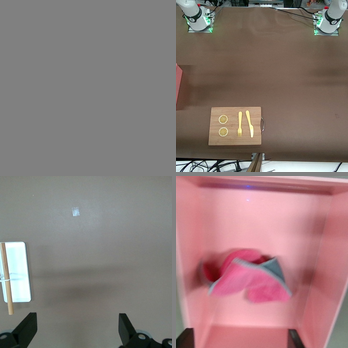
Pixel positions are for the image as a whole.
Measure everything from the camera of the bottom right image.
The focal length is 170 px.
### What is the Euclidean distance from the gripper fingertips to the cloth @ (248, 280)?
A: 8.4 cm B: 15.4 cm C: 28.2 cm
B: 15.4 cm

